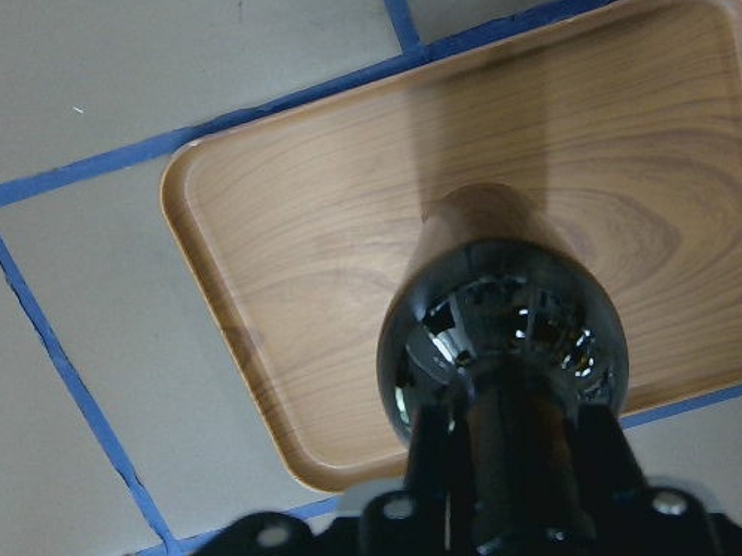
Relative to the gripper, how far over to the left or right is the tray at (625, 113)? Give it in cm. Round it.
right by 7
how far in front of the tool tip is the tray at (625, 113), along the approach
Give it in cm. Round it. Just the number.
20
